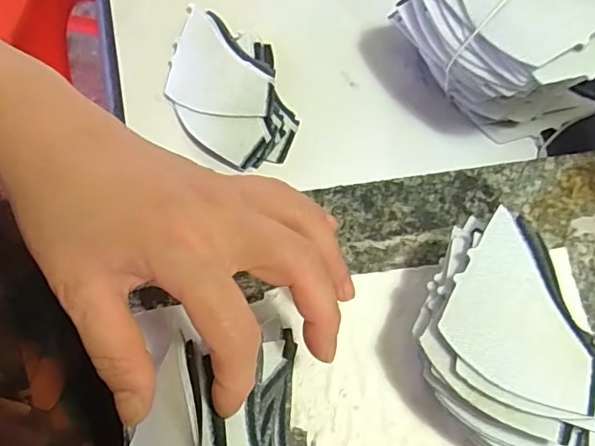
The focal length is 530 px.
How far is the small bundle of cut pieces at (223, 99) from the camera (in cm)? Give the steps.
Endpoints: (169, 59), (296, 134)
Real size ≈ 9.7 cm
Size in pixels = sqrt((296 - 169)^2 + (134 - 59)^2) = 147 px
Distance from the camera = focal length * real size / size in pixels = 530 * 9.7 / 147 = 35.0 cm
